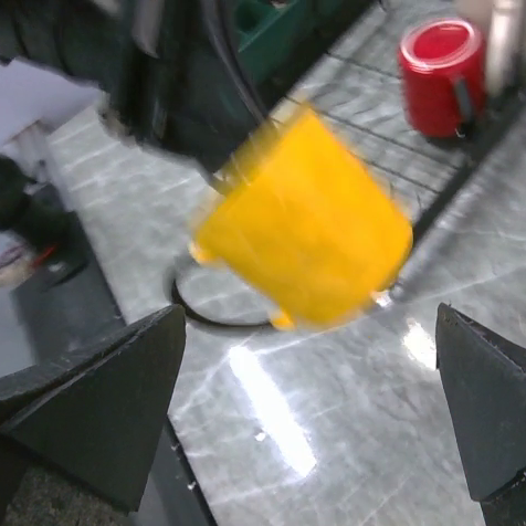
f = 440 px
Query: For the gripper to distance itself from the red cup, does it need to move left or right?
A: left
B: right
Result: A: left
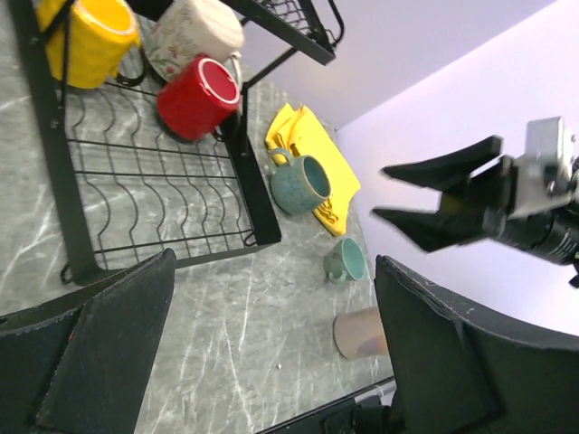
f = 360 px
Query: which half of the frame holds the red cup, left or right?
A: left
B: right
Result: A: left
